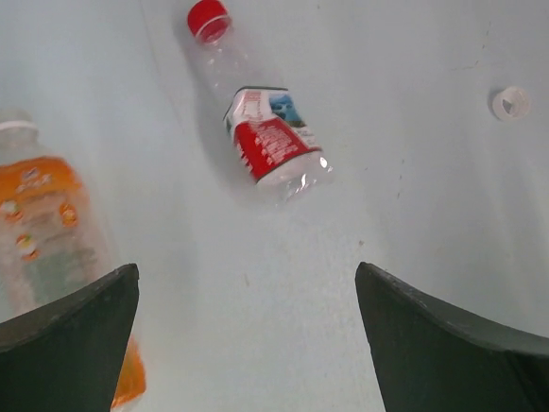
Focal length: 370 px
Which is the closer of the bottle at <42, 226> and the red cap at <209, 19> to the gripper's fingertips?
bottle

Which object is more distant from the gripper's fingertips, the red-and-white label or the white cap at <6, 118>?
white cap

